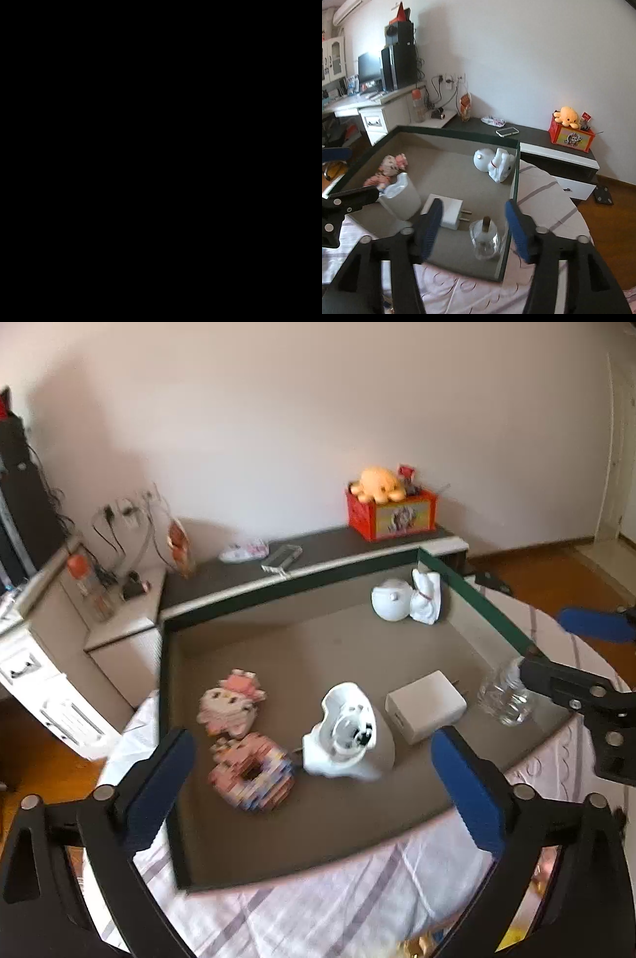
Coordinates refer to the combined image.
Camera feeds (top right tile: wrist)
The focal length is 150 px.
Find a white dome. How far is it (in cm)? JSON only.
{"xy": [483, 159], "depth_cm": 24.8}
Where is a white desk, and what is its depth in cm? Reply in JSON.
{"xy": [379, 112], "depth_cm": 80.0}
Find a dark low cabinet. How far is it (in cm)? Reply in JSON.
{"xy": [536, 139], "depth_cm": 98.9}
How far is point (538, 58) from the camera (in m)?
0.784
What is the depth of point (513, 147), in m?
0.272
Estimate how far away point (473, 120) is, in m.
1.186
